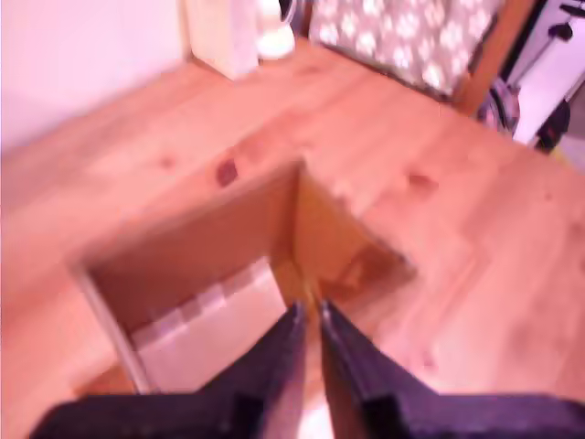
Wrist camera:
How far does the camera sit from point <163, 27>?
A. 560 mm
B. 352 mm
A
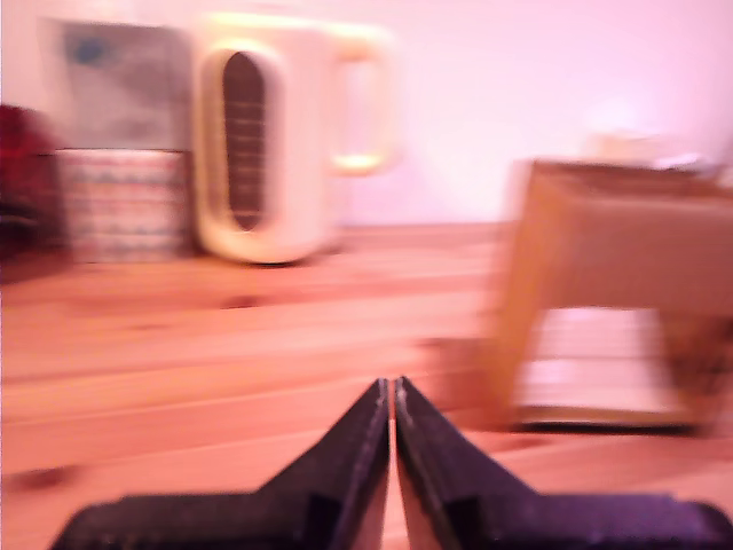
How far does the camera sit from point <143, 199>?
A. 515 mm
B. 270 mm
A
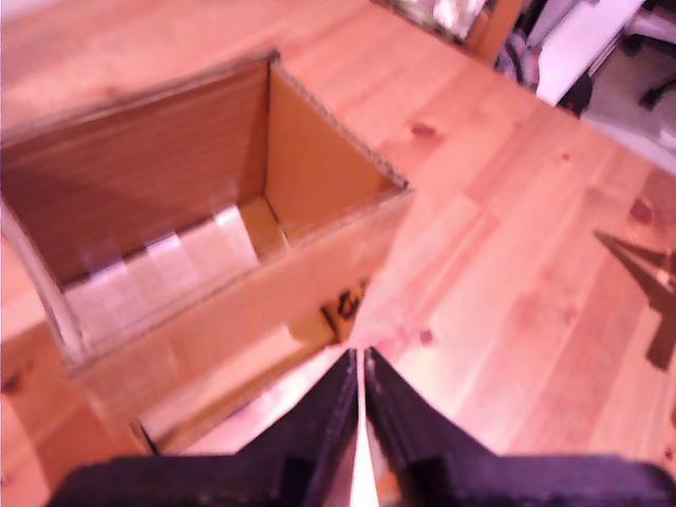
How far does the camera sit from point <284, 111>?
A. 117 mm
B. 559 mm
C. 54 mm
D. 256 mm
D
